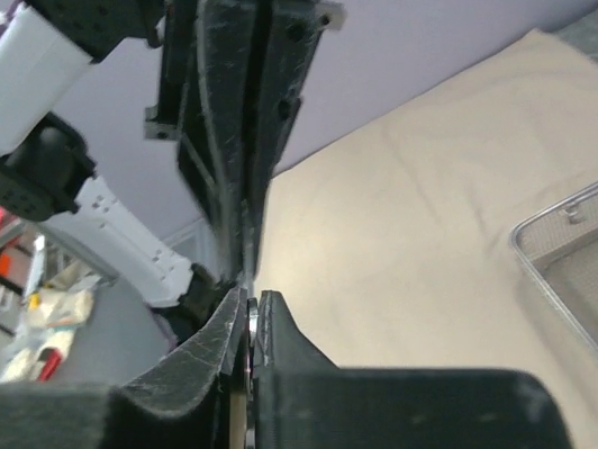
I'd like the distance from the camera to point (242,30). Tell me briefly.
Point (242,30) appears at a camera distance of 200 mm.
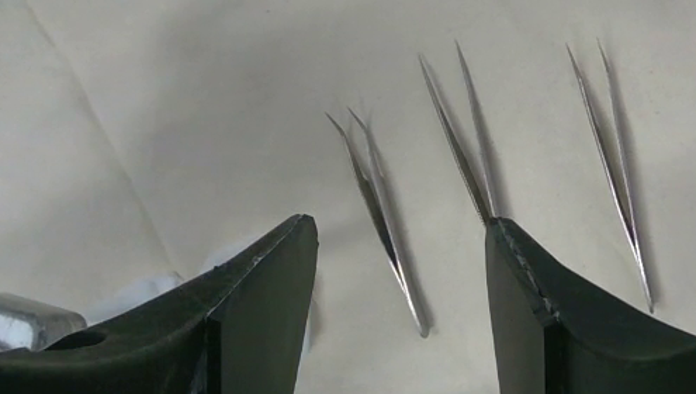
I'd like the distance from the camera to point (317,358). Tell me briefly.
Point (317,358) appears at a camera distance of 345 mm.
